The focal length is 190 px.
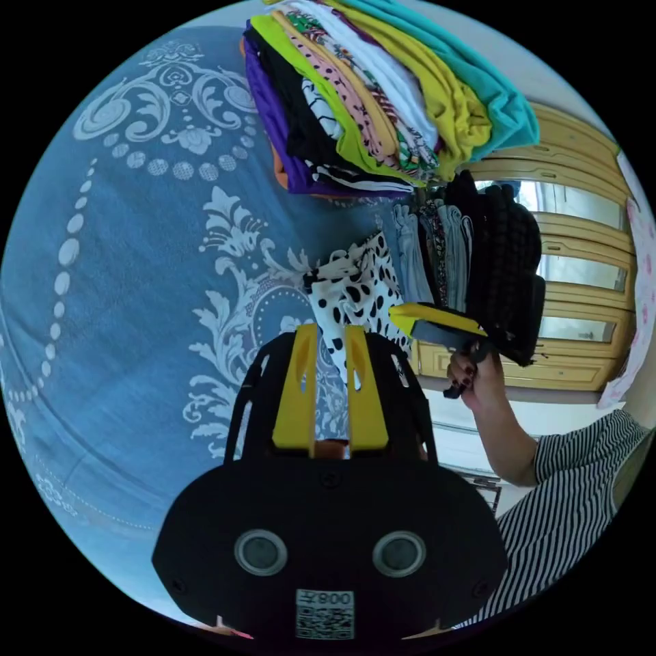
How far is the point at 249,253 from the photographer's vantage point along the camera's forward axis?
287mm

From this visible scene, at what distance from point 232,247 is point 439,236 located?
857 millimetres

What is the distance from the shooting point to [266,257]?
1.024 ft

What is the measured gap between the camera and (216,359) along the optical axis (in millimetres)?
261

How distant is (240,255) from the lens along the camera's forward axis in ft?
0.903

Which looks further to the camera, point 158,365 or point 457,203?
point 457,203

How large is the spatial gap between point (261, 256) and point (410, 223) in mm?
730

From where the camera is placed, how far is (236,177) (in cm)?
23.9

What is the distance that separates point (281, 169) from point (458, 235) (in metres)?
0.780

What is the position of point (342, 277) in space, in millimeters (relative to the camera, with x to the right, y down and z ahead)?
(29, -124, 401)

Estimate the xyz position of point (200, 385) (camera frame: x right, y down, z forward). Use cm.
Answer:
(-19.3, 7.6, 24.3)

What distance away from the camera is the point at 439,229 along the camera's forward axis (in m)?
0.710

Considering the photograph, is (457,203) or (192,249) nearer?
(192,249)

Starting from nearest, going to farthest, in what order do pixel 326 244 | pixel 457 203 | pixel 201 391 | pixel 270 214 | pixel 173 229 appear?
pixel 173 229 < pixel 201 391 < pixel 270 214 < pixel 326 244 < pixel 457 203

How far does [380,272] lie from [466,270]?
52.5 cm

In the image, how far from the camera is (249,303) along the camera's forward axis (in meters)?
0.297

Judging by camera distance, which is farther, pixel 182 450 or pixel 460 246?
pixel 460 246

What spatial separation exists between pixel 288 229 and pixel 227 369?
0.920 feet

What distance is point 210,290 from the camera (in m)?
0.246

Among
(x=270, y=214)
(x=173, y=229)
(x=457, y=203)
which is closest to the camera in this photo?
(x=173, y=229)

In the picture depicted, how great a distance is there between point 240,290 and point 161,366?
0.541ft

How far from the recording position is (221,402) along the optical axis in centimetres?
26.9

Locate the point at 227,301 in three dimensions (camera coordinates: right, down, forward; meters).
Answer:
(-0.157, -0.051, 0.268)
